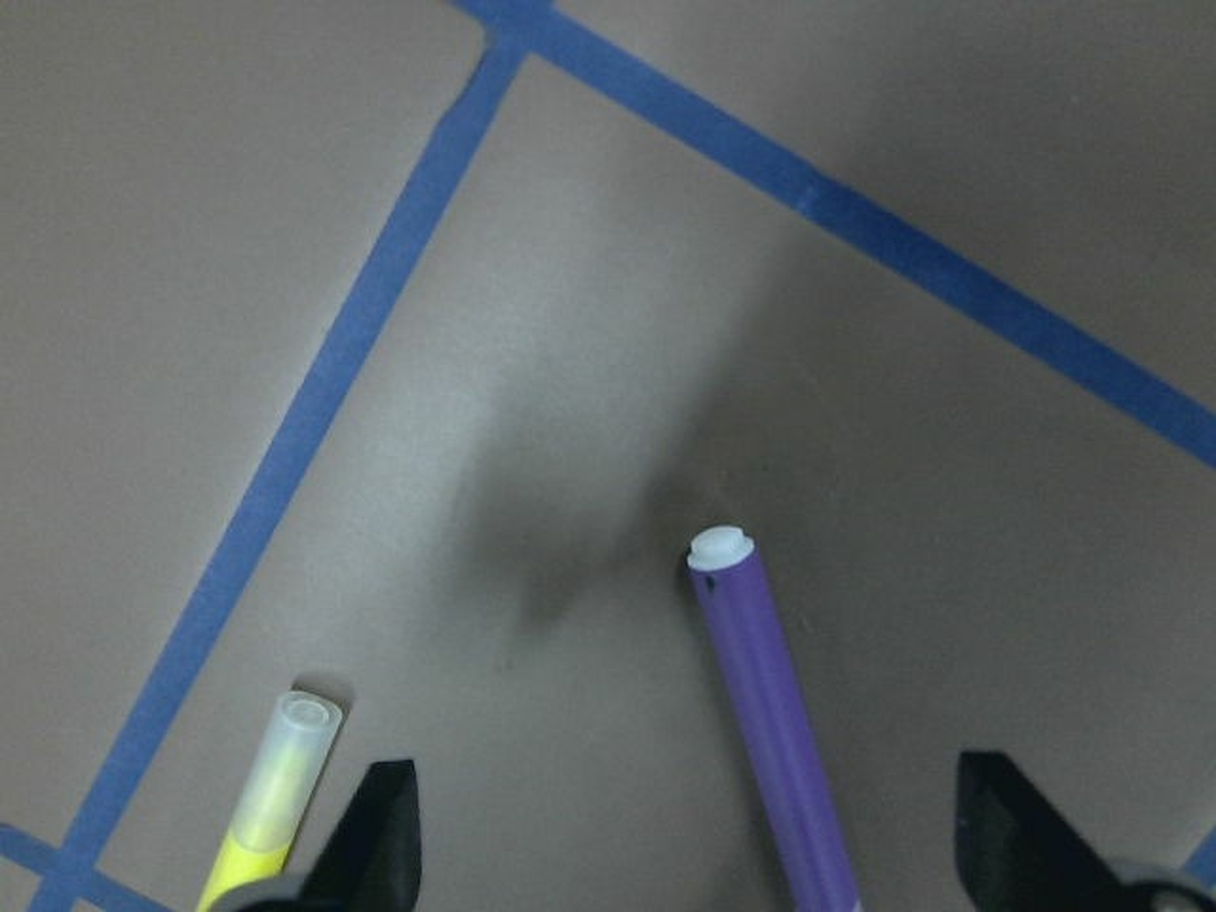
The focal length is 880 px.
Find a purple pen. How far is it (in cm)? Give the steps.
Location: (724, 561)
Edges: (744, 732), (806, 713)
Span in the image = sqrt((806 - 744)^2 + (732 - 713)^2) = 65 px
Real span ≈ 1.5 cm
Distance = focal length * real span / span in the image = 880 * 1.5 / 65 = 20.3 cm
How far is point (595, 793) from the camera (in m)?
0.217
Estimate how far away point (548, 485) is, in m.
0.202
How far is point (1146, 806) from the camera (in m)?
0.213
